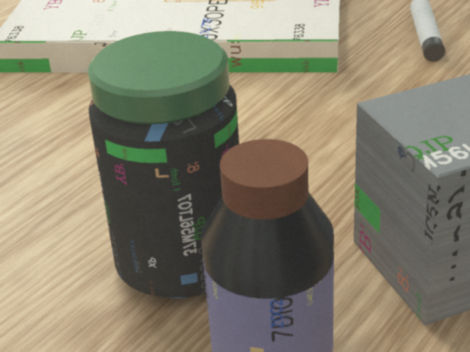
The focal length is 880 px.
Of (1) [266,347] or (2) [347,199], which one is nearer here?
(1) [266,347]

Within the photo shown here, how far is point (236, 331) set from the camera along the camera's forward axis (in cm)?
31.5

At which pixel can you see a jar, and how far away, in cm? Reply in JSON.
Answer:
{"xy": [161, 152], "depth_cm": 34.3}

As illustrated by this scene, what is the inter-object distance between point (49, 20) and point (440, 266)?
0.352m

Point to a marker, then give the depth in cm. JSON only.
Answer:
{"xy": [427, 30], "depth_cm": 57.4}

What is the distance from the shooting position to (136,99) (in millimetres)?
333

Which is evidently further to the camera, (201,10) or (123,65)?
(201,10)

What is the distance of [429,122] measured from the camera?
1.177 ft

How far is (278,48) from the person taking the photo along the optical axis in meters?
0.557

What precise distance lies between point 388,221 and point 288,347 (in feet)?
0.286

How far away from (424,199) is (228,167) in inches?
3.47

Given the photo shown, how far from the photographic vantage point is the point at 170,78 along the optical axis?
33.9 cm

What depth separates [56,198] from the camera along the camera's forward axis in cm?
46.3

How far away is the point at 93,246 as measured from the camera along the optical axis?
1.402 feet

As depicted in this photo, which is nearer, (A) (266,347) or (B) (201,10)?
(A) (266,347)

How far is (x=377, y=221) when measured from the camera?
387mm

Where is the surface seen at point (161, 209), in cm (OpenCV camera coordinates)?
(-3.0, 1.4, 35.8)

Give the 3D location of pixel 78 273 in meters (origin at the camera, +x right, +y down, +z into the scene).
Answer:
(-0.073, 0.046, 0.411)

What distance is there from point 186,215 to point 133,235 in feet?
0.087
